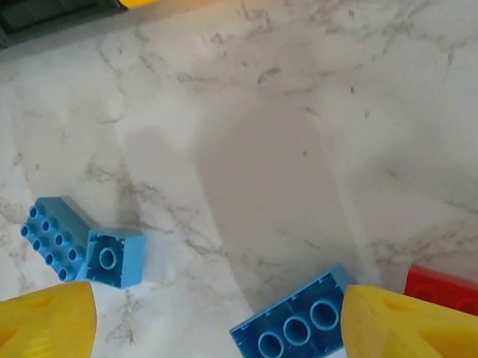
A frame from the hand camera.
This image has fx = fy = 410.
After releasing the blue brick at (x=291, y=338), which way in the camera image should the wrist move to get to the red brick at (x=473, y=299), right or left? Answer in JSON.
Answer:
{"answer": "right"}
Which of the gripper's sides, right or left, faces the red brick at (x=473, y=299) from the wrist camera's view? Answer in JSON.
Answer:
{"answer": "right"}
